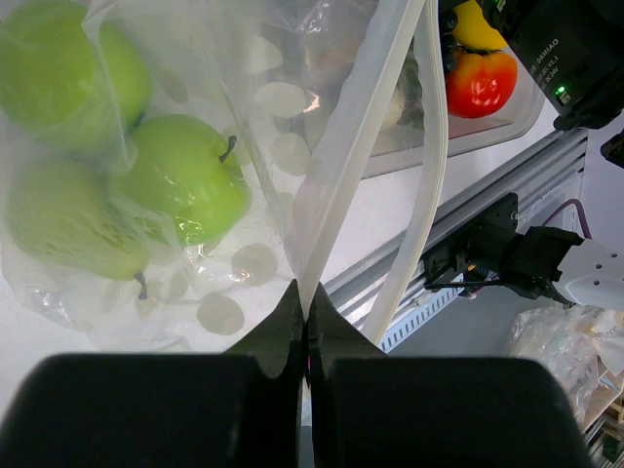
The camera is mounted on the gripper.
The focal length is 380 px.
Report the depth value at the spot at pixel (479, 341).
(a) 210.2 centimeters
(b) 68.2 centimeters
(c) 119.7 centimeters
(b)

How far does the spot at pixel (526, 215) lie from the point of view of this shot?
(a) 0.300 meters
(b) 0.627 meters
(b)

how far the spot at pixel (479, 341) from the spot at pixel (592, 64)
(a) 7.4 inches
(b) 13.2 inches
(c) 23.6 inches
(c)

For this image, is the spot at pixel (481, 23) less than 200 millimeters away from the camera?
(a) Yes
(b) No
(b)

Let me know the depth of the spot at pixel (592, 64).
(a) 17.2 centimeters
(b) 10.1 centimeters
(a)

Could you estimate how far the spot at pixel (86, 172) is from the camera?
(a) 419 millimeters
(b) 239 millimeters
(b)

